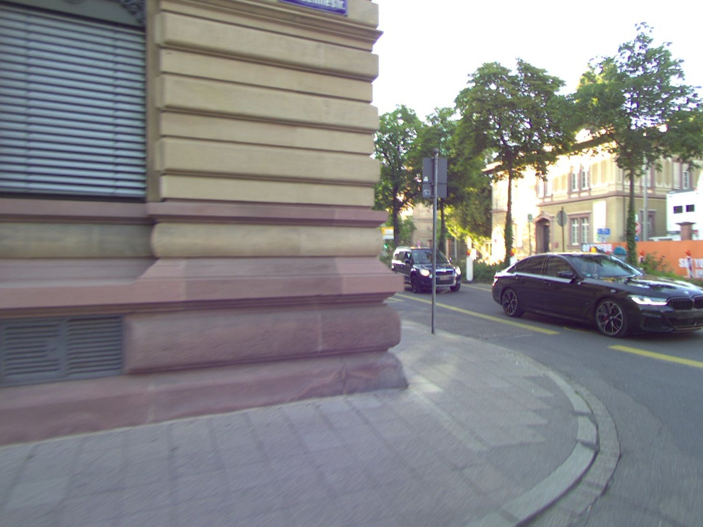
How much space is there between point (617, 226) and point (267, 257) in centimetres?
3760

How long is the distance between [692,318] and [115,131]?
27.9 feet

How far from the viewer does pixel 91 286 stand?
388 centimetres

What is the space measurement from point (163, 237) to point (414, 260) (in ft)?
47.5

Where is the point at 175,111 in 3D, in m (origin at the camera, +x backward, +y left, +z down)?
(-4.32, 1.56, -1.31)

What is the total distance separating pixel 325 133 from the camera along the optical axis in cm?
483

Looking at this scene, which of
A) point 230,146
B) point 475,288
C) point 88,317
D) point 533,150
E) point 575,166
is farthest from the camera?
point 575,166

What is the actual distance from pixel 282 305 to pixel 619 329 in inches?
249

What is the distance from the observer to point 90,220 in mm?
4373

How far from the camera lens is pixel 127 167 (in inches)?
182

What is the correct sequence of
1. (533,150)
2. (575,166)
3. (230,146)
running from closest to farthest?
(230,146) → (533,150) → (575,166)

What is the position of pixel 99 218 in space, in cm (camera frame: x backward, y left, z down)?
(-440, 226, -39)

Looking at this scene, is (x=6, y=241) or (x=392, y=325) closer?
(x=6, y=241)

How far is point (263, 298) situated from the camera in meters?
4.49

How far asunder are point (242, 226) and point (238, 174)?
508mm

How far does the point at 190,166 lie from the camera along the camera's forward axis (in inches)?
171

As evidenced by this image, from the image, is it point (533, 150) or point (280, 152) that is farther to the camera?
point (533, 150)

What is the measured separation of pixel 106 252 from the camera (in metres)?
4.44

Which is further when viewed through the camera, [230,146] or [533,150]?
[533,150]

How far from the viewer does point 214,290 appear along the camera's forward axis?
13.9 feet

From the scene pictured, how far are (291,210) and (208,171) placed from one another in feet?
2.72

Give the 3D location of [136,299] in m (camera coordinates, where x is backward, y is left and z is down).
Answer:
(-4.06, 1.77, 0.28)

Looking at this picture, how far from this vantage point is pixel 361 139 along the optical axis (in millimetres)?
4988
